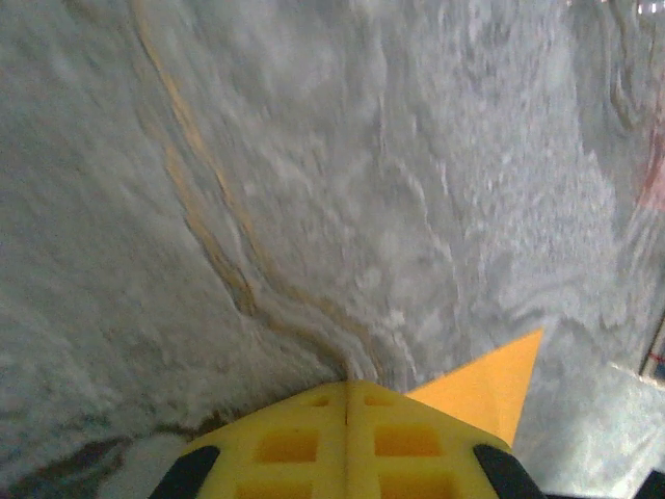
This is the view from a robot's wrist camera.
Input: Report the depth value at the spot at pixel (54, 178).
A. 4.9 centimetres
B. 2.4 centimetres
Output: A
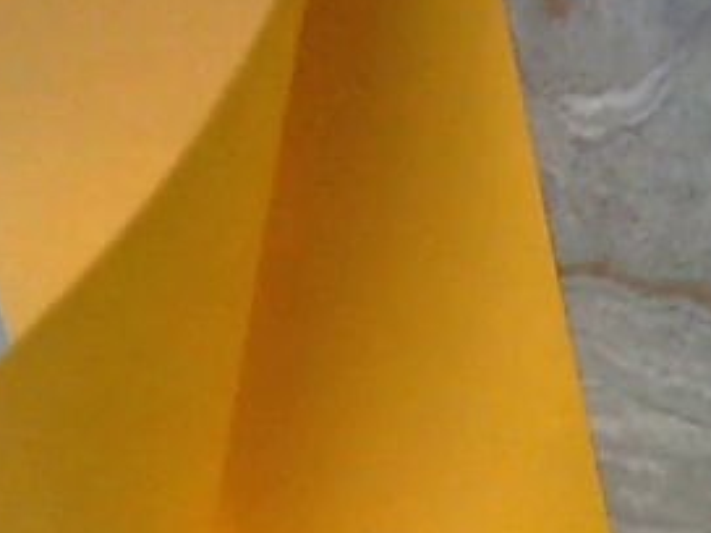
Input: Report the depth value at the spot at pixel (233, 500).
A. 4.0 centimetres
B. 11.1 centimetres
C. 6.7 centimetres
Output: B
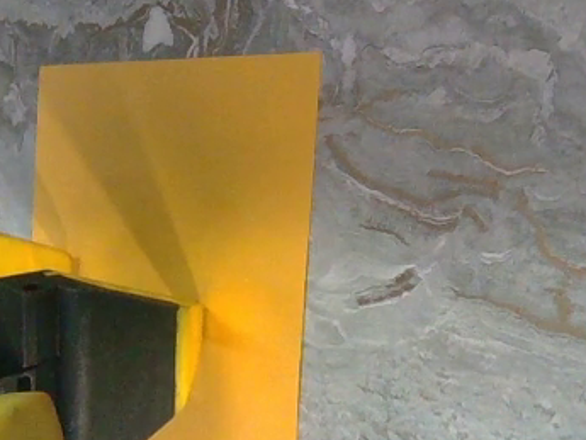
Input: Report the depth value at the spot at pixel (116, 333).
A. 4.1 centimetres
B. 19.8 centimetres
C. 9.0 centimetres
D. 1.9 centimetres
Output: B
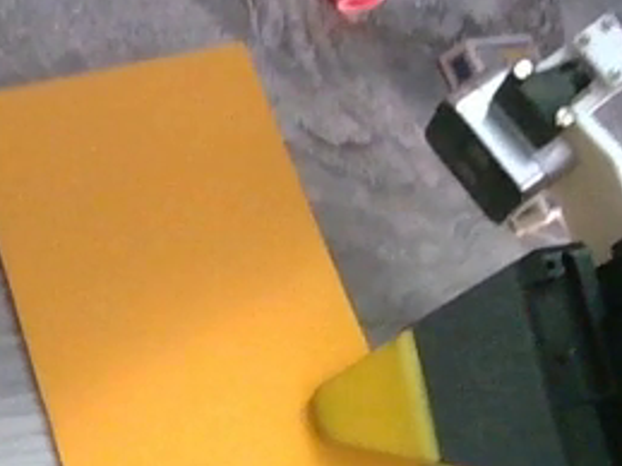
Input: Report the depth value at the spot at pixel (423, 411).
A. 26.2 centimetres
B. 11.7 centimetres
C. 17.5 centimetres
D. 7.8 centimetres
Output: A
